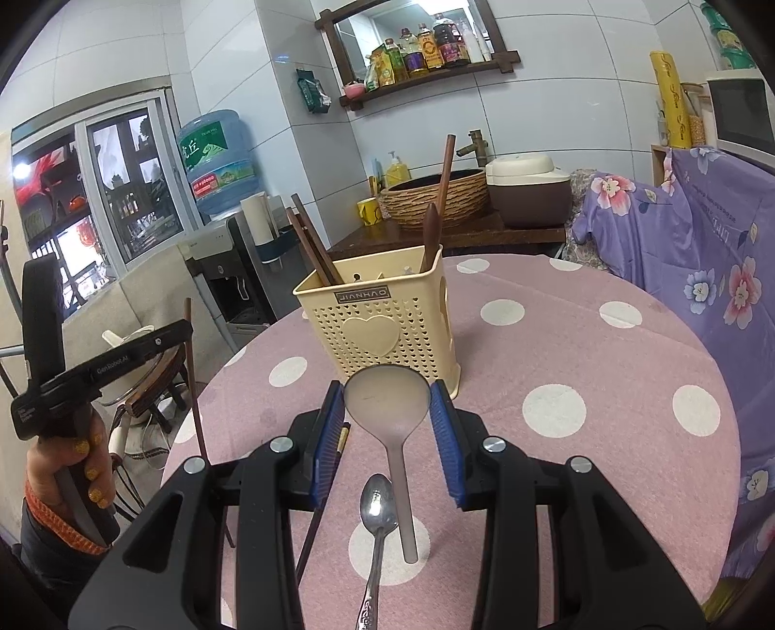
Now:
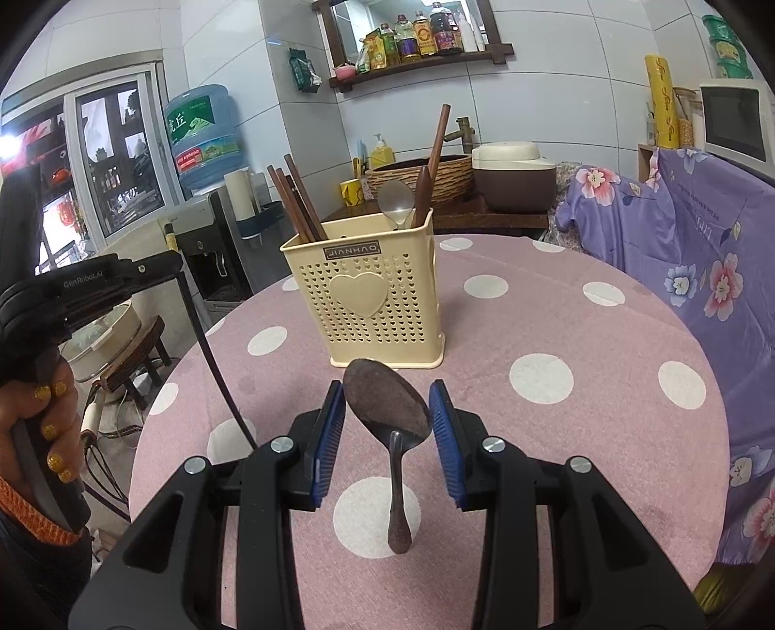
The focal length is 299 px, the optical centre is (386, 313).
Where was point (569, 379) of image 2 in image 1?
[582, 411]
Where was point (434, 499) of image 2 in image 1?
[443, 532]
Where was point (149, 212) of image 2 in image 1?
[169, 237]
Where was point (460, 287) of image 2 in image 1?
[476, 314]
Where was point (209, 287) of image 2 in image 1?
[231, 309]
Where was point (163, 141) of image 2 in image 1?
[178, 167]
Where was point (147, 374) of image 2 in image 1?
[171, 399]
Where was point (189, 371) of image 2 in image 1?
[212, 402]
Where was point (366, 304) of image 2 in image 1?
[380, 344]
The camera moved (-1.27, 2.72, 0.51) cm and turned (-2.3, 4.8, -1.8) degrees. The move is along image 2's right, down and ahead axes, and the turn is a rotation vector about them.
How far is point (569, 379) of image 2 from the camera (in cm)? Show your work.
In image 1: (582, 411)
Lens distortion: too large to triangulate
Depth ~ 25.3 cm
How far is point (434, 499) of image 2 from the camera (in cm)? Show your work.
In image 1: (443, 532)
Lens distortion: too large to triangulate
Depth ~ 19.3 cm
